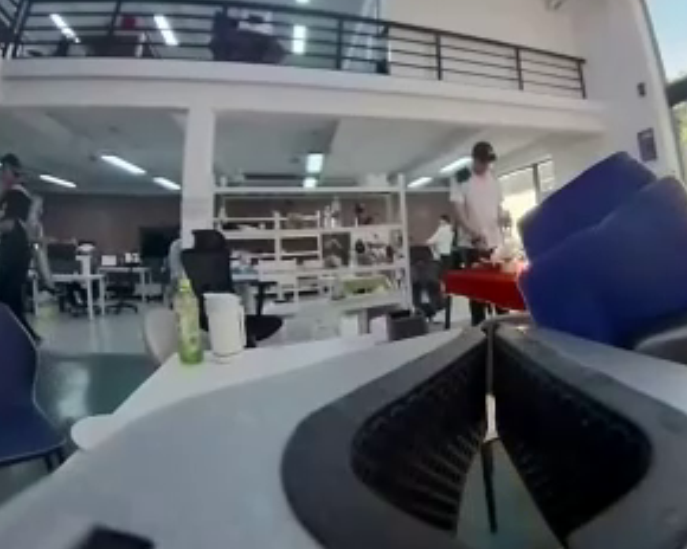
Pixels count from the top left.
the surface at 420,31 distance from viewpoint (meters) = 3.774
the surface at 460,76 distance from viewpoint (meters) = 3.958
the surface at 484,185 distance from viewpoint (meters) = 2.669
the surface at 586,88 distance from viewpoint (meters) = 4.111
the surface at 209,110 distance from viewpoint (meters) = 3.447
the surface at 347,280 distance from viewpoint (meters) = 4.953
